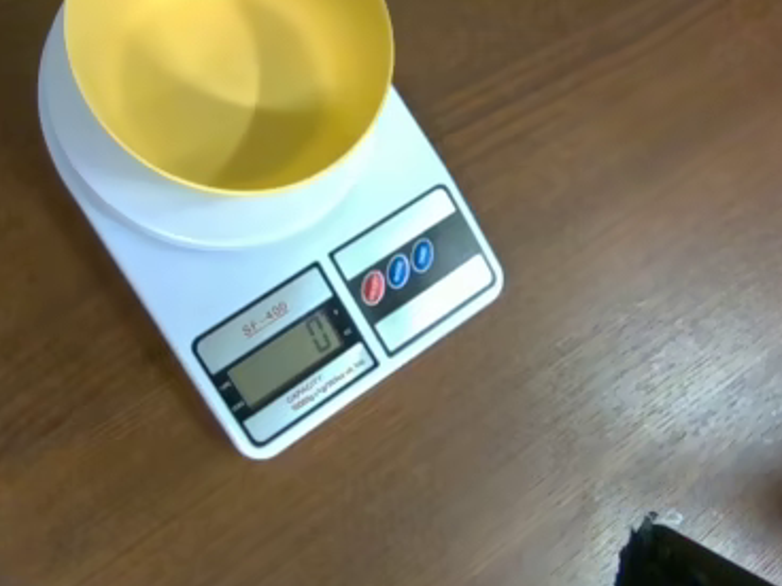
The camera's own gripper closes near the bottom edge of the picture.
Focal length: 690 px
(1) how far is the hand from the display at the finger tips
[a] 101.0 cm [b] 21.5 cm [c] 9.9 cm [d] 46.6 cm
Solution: b
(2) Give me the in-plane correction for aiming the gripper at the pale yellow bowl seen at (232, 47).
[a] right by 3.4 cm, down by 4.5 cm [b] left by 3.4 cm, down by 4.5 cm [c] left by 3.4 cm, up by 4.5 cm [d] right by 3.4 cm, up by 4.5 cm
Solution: c
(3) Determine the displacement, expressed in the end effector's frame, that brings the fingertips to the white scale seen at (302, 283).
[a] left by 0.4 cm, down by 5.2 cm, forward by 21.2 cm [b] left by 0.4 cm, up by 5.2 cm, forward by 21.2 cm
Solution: a
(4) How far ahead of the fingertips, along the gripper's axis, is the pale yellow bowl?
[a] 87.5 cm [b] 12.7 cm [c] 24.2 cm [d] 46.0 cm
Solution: c
